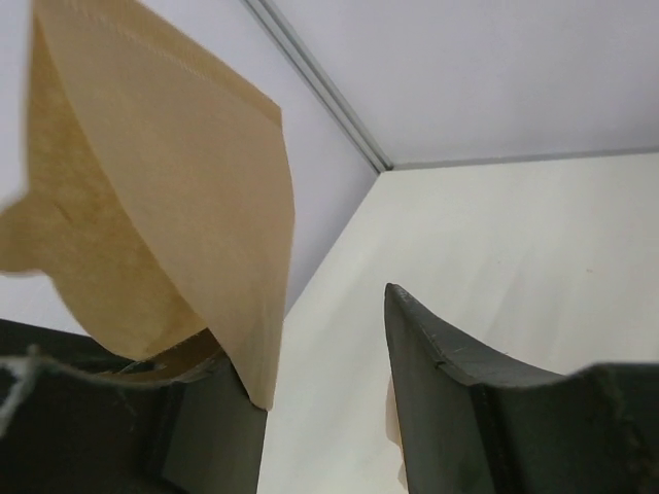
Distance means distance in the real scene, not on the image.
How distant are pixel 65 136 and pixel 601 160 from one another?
1.963ft

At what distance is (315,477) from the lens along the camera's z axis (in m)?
0.491

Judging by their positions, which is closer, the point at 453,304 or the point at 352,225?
the point at 453,304

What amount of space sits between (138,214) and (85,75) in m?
0.029

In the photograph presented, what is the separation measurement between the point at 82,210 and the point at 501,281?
489 millimetres

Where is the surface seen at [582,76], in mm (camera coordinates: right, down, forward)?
(298, -207, 477)

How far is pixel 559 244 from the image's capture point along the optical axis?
48.1 cm

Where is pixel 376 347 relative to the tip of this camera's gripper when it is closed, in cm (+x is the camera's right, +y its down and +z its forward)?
(6.0, 12.0, 41.1)

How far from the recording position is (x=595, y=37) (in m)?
0.433

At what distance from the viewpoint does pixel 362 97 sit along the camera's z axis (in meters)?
0.734

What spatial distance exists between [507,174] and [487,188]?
0.035 m

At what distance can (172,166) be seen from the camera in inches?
3.70

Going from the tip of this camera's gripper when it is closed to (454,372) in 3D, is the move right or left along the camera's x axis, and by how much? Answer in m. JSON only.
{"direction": "right", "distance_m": 0.023}

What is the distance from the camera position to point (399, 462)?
17.17 inches

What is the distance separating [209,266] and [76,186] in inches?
1.36

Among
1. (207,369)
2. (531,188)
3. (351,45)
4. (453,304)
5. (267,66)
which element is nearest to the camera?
(207,369)

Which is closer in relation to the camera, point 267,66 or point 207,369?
point 207,369

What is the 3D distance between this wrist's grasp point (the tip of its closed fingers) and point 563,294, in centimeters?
38.6

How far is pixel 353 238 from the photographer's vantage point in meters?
0.764

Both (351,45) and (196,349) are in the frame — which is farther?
(351,45)

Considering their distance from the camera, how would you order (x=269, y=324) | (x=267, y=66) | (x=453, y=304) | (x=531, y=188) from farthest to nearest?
(x=267, y=66) > (x=531, y=188) > (x=453, y=304) > (x=269, y=324)

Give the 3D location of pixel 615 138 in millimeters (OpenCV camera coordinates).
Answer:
(366, -144, 519)

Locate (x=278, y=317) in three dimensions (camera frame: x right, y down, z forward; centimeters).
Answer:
(-1.9, 2.4, 14.0)

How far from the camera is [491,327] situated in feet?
1.535

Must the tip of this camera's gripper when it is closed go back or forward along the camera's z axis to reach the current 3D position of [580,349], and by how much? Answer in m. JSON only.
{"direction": "forward", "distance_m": 0.244}

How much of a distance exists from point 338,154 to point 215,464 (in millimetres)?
781

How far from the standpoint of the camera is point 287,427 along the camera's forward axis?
57.0 centimetres
